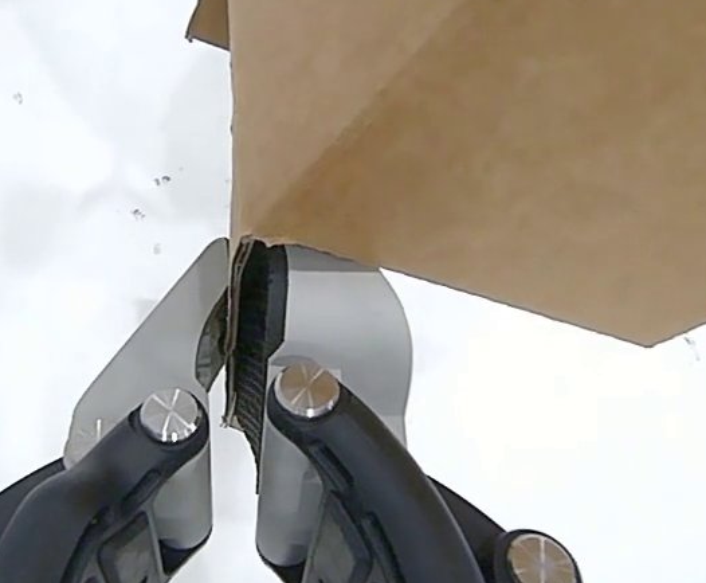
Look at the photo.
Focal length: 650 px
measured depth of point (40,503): 0.07 meters
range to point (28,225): 0.26 meters
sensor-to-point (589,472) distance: 0.34 meters
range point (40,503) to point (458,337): 0.27 meters
